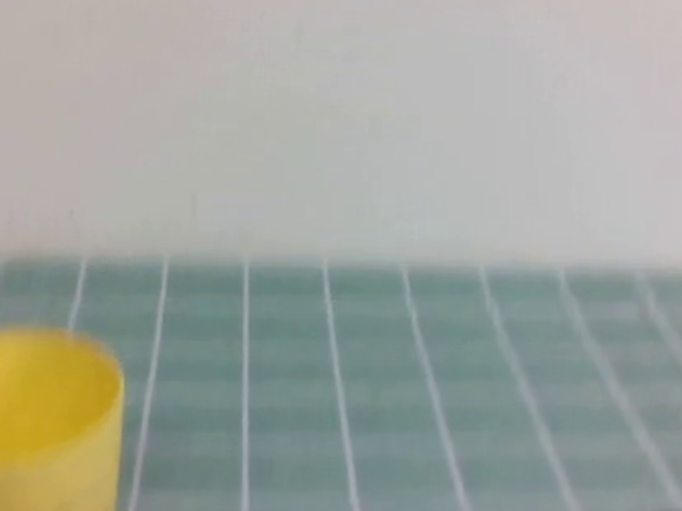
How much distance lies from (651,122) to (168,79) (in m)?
0.292

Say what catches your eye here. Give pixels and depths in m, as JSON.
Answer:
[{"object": "yellow cup", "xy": [10, 479], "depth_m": 0.314}]

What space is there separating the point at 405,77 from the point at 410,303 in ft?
0.441

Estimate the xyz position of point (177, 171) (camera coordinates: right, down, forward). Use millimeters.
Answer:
(-100, -52, 608)

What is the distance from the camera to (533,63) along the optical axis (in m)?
0.593

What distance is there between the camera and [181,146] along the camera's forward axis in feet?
1.971

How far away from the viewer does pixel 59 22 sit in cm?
56.1

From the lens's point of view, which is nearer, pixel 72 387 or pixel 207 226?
pixel 72 387

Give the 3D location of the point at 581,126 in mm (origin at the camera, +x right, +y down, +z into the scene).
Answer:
(145, -78, 615)

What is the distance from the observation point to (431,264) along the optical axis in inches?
25.59

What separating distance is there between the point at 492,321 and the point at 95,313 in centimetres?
23.2

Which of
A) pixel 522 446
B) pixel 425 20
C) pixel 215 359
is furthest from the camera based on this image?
pixel 425 20

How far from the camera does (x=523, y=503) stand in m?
0.448

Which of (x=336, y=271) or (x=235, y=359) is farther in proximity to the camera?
(x=336, y=271)

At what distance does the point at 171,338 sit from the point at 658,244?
32.4 cm

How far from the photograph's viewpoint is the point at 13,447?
390 mm

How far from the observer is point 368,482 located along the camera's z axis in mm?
453

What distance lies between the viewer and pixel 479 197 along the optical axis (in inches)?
24.87
